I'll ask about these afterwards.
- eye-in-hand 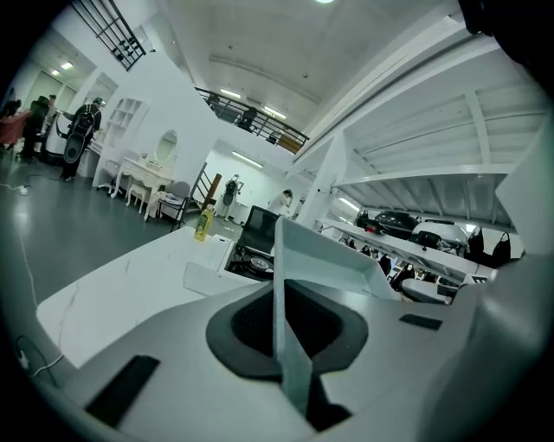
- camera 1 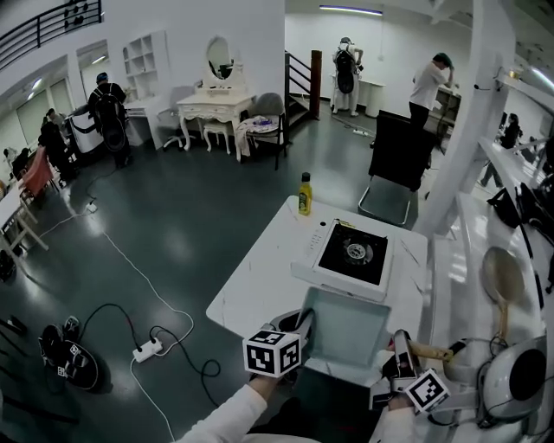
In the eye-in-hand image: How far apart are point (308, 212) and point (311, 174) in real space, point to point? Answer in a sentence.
The estimated distance from point (311, 174) to point (308, 212) is 3.09 meters.
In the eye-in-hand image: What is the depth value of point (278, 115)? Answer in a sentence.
Point (278, 115) has a depth from the camera of 4.77 meters.
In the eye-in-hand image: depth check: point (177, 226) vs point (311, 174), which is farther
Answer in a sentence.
Checking point (177, 226) against point (311, 174), the farther from the camera turns out to be point (311, 174).
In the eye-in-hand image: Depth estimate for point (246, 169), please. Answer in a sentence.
The camera is separated from point (246, 169) by 4.42 meters.
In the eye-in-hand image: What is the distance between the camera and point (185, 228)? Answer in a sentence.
Looking through the camera, point (185, 228) is about 0.60 meters away.
